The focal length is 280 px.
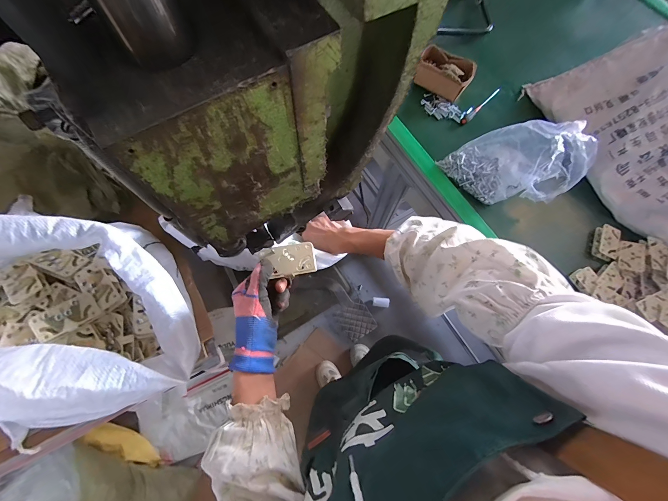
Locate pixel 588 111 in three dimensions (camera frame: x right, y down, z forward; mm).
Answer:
(636, -348, 714)

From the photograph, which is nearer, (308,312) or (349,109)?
(349,109)

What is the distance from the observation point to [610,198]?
668 millimetres

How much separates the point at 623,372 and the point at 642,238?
28.32 inches

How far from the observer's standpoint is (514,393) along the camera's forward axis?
0.214 metres

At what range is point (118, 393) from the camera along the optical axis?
1.171 feet

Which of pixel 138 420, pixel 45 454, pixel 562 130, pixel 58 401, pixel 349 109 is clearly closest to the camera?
pixel 349 109

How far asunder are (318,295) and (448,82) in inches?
35.40

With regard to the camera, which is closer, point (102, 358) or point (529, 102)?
point (102, 358)

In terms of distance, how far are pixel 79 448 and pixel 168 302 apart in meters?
0.868

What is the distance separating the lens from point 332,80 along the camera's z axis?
0.189m

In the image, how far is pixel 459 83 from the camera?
0.742 m

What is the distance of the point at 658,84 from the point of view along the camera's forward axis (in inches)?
25.09

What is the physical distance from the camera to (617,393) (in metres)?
0.167

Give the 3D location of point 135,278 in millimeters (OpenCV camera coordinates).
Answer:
(-285, 40, 407)

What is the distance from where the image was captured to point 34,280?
1.426 feet

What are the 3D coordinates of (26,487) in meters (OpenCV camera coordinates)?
(-0.755, 0.582, 0.695)

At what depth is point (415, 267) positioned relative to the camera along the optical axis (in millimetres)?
397

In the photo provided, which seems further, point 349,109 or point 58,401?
point 58,401

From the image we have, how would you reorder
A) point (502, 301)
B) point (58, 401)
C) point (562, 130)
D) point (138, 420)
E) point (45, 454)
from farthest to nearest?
1. point (138, 420)
2. point (45, 454)
3. point (562, 130)
4. point (58, 401)
5. point (502, 301)

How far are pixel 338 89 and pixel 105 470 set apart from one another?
1.319 meters

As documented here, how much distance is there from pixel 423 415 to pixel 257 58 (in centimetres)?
27.1

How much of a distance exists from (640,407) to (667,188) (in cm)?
77.6
